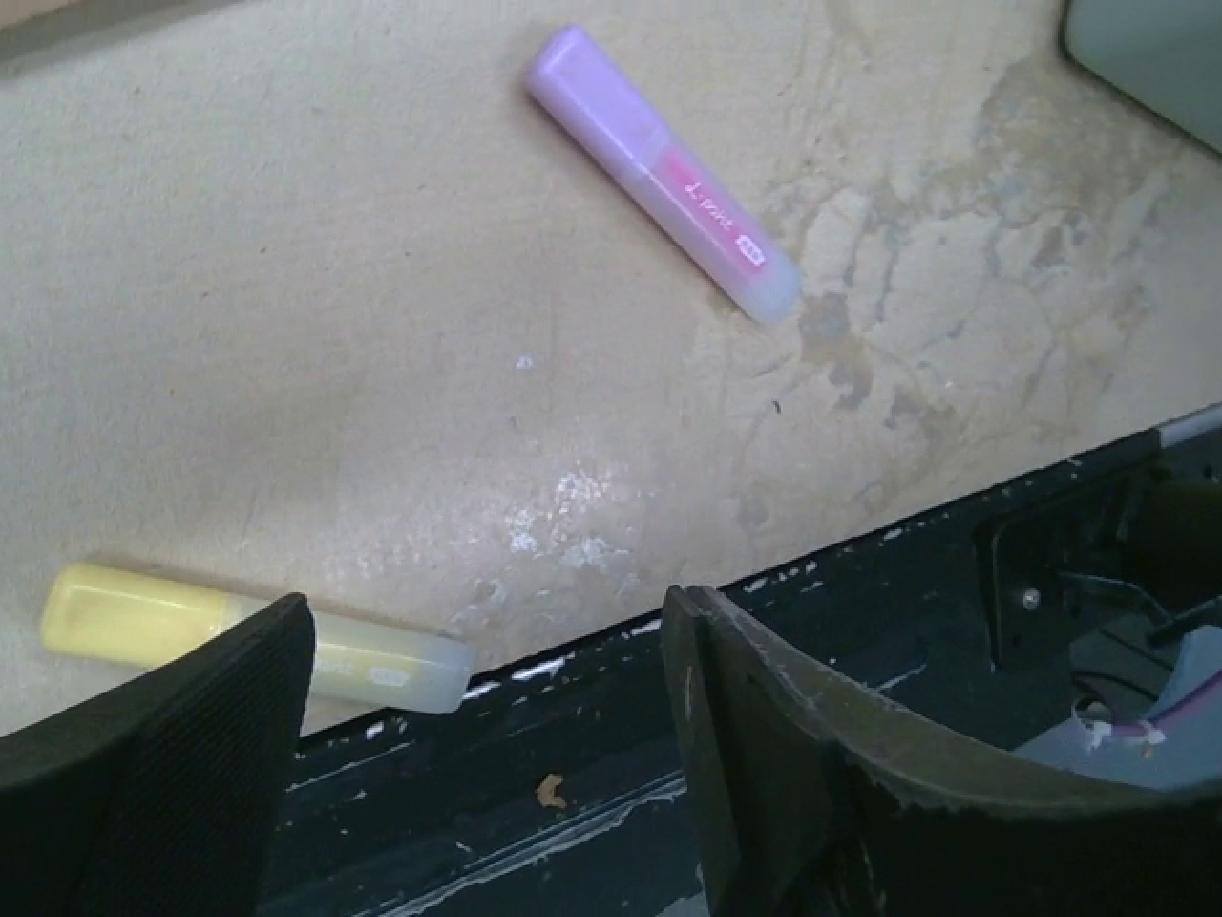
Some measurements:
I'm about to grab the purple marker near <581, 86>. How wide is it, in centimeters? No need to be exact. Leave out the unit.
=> 2
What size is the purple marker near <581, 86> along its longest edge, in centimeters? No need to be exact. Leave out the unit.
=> 12
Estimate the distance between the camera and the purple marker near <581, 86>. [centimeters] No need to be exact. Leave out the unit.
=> 24
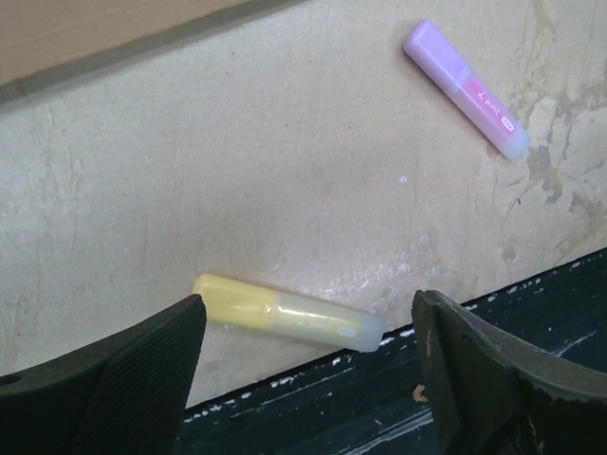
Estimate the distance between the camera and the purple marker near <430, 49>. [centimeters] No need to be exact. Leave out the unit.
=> 25
